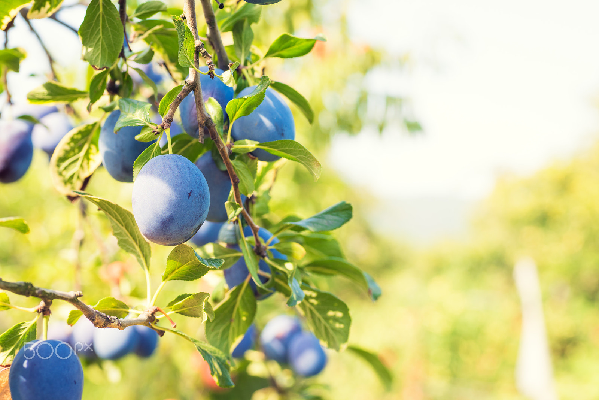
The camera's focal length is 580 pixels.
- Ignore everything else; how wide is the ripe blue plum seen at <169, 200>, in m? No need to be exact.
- About 0.04 meters across.
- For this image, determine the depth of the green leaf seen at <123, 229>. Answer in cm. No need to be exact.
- It's about 32 centimeters away.
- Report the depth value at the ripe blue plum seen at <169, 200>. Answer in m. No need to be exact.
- Estimated at 0.26 meters.
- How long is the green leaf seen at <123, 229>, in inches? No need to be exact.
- close to 2 inches
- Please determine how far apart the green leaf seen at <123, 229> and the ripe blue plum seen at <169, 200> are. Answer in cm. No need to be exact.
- Around 7 centimeters, point to point.
